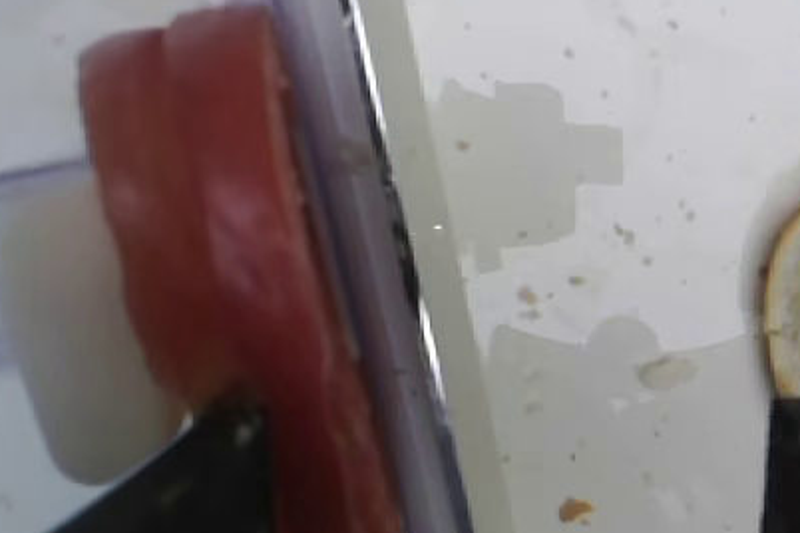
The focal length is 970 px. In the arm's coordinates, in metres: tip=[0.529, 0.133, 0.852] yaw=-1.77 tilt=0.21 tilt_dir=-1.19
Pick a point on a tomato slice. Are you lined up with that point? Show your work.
Tomato slice: at (337, 502)
Spot straight below the gripper: (453, 298)
Error right in the picture ≈ -0.024 m
Error up in the picture ≈ -0.009 m
Picture right, in the arm's axes = (cos(yaw), sin(yaw)) = (cos(-1.77), sin(-1.77)) = (-0.198, -0.980)
Picture up, in the arm's axes = (-sin(yaw), cos(yaw)) = (0.980, -0.198)
Move = error right × picture right + error up × picture up = -0.024 × (-0.198, -0.980) + (-0.009) × (0.980, -0.198) = (-0.004, 0.025) m
Goal = tip + move = (0.529, 0.133) + (-0.004, 0.025) = (0.525, 0.158) m
Length of the move = √((-0.004)² + 0.025²) = 0.025 m
Lined up (within 0.02 m)? 0.025 ≥ 0.02, so no
